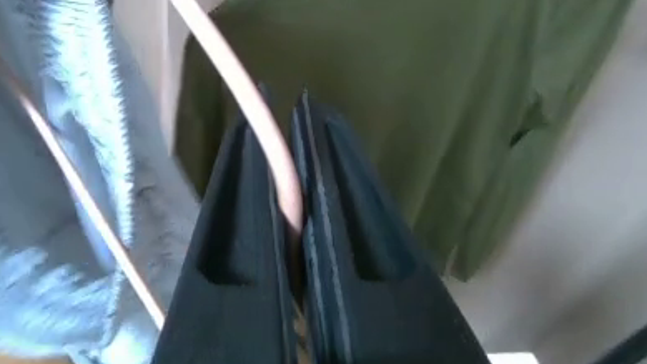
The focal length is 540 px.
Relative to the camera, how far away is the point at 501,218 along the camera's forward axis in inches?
27.30

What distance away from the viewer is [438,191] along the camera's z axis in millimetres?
648

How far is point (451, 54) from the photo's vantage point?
1.575 ft

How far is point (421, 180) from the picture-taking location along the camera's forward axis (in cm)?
61.2

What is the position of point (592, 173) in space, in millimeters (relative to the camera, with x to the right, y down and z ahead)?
(385, -14, 845)

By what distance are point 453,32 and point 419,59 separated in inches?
1.35

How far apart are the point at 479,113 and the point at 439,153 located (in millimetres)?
62

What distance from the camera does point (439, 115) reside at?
53.8cm

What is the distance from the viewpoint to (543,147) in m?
0.589

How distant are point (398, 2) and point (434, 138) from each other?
0.559 ft

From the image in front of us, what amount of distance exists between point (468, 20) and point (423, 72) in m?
0.057

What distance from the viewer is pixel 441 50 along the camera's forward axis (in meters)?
0.475

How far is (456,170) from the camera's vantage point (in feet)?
2.016

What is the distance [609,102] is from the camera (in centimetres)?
74.5

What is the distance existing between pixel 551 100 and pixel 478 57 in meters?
0.090

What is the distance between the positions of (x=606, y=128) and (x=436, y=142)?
33.8cm

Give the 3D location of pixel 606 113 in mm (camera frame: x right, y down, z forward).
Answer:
(366, -91, 760)

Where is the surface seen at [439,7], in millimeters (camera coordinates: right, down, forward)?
(93, -141, 444)
